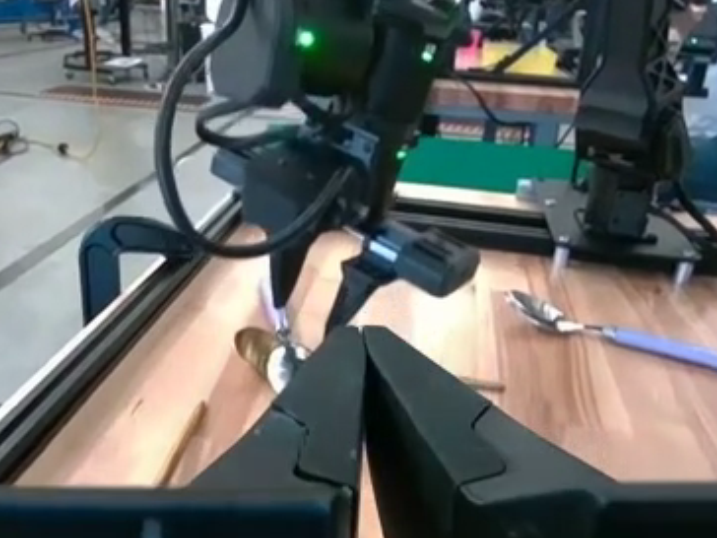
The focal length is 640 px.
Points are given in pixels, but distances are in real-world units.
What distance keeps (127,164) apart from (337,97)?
3.59m

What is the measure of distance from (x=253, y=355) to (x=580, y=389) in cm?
21.6

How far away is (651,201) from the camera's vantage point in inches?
23.76

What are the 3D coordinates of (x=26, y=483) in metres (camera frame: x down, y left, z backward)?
(0.108, 0.166, -0.309)

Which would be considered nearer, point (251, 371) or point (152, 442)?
point (152, 442)

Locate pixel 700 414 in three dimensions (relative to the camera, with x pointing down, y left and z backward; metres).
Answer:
(0.090, -0.211, -0.417)

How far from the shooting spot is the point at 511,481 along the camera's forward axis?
5.9 centimetres

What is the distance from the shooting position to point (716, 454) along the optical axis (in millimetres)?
382

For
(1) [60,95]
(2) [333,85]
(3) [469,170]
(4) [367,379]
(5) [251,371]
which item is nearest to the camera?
(4) [367,379]

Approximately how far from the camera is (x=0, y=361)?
181.2 centimetres

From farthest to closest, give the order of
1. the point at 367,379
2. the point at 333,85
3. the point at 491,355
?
1. the point at 491,355
2. the point at 333,85
3. the point at 367,379

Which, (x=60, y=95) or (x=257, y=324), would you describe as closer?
(x=257, y=324)

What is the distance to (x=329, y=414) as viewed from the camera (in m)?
0.07

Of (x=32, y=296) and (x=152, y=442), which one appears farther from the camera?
(x=32, y=296)

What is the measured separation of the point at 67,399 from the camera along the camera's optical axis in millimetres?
357

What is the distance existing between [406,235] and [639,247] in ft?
1.08

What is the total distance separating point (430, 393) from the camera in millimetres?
80

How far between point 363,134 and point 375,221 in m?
0.05

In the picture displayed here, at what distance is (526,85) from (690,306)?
3.980 feet

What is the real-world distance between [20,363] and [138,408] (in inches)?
66.61

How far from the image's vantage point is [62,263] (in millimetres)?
2429

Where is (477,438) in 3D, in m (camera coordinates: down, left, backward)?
(0.018, -0.012, -0.068)

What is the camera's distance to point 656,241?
0.62m
